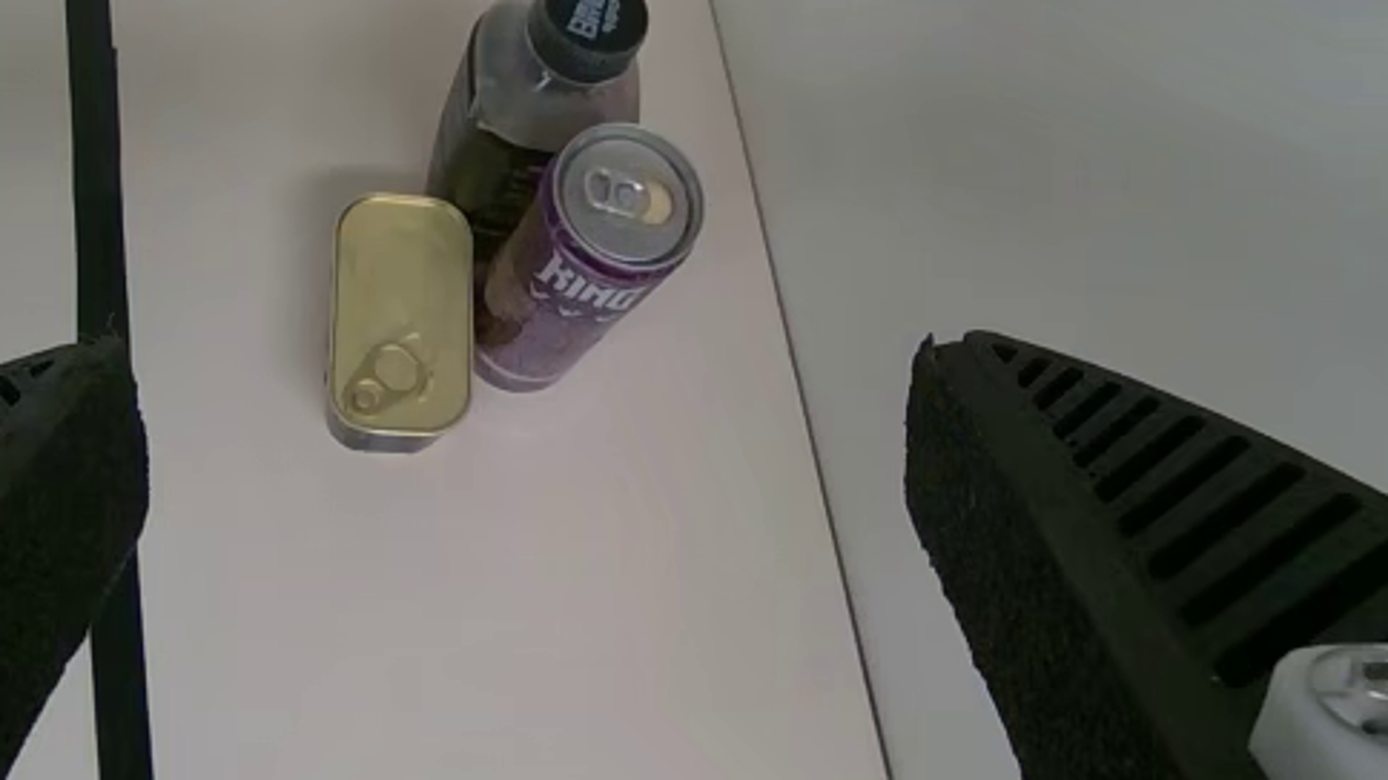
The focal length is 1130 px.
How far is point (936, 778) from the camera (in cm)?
47.6
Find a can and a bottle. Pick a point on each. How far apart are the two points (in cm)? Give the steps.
Can: at (609, 227), depth ≈ 37.5 cm
Bottle: at (552, 55), depth ≈ 38.9 cm
Difference in the image plane ≈ 6.3 cm
Depth difference = 38.9 − 37.5 = 1.4 cm
Total distance = √(difference in the image plane² + depth difference²) = √(6.3² + 1.4²) = 6.5 cm
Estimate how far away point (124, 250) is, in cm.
47.2
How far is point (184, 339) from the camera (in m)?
0.467
